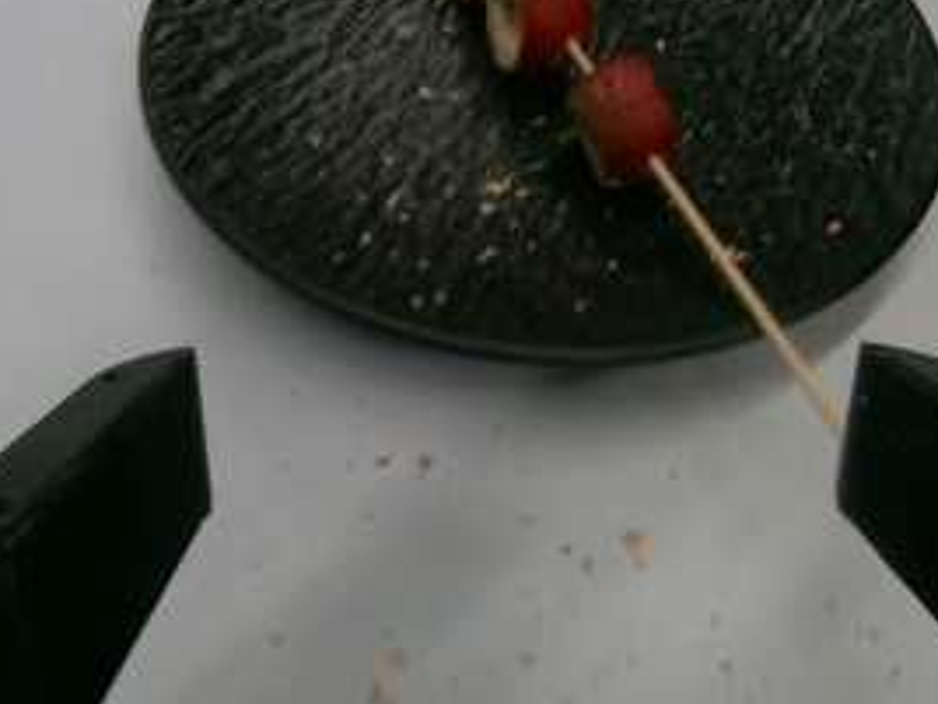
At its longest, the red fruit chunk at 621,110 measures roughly 29 mm.
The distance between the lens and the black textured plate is 186 mm.
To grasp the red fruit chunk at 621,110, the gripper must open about 20 mm.
